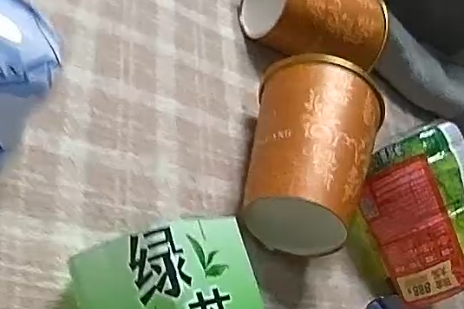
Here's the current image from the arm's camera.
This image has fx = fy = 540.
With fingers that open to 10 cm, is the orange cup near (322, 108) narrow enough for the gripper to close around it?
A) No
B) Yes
B) Yes

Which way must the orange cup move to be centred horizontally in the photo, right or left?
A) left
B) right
A) left

